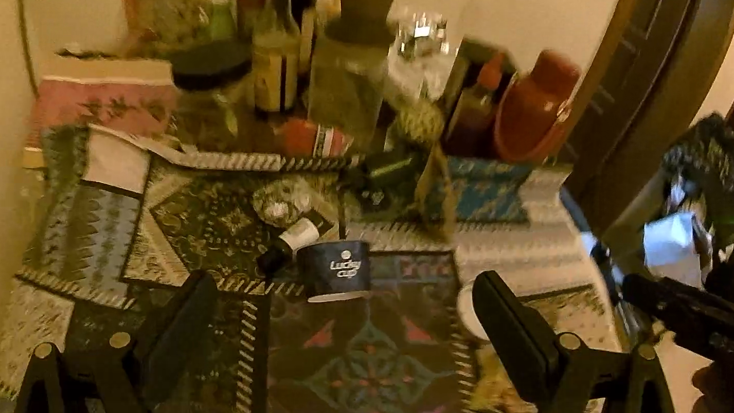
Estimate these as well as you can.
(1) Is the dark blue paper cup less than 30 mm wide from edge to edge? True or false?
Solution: false
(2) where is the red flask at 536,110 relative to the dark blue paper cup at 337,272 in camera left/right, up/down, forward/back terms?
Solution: right 259 mm, up 168 mm and forward 103 mm
